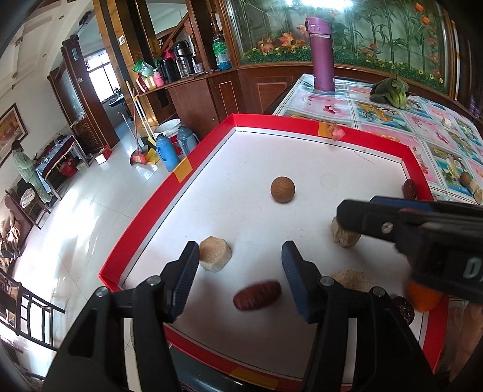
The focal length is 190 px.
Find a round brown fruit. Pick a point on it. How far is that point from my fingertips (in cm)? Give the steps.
Where the fingertips would meet: at (239, 247), depth ~ 13.1 cm
Round brown fruit: at (282, 189), depth ~ 15.1 cm
Ahead = object depth - fingertip depth = 15.1 - 13.1 = 2.0 cm
Right of the fingertips ~ 3.6 cm
Down from the fingertips ~ -4.2 cm
Straight-line distance = sqrt(ahead**2 + right**2 + down**2) = sqrt(2.0**2 + 3.6**2 + (-4.2)**2) = 5.9 cm
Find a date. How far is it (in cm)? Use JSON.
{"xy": [259, 295], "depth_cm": 10.7}
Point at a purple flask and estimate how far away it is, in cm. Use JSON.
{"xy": [319, 52], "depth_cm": 34.2}
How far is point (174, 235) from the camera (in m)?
0.159
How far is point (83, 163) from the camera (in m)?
2.572
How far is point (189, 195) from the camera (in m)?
0.190
